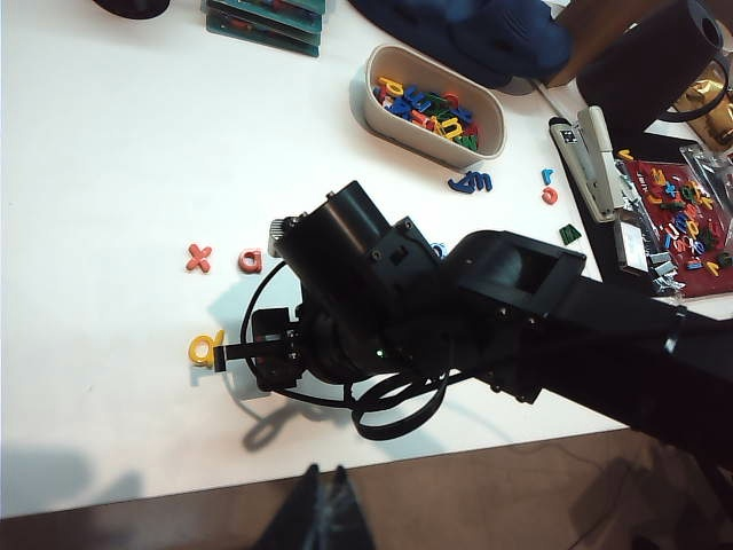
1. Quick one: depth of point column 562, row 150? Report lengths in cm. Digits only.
75
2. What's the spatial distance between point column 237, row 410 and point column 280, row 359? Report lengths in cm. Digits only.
10
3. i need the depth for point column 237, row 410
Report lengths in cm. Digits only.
43
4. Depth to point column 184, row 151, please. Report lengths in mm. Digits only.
506
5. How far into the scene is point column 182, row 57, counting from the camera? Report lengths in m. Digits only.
0.55
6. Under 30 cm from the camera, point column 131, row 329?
no
